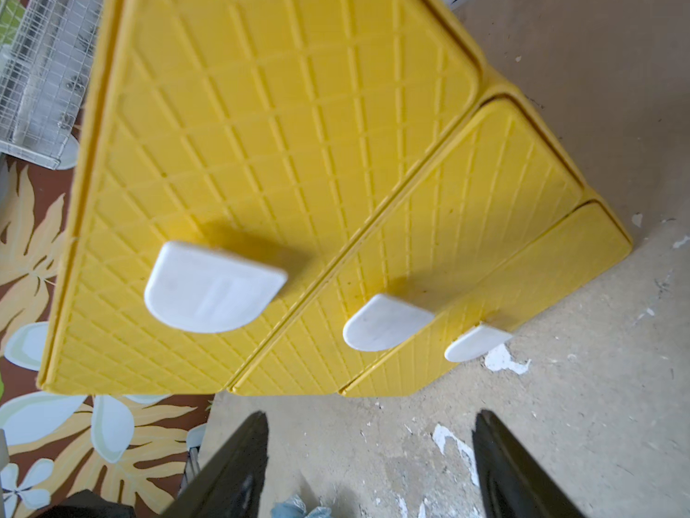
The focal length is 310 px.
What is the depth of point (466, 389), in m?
0.226
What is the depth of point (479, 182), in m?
0.104
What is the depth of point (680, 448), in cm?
14.2
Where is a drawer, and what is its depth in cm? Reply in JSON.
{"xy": [496, 188], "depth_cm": 10.8}
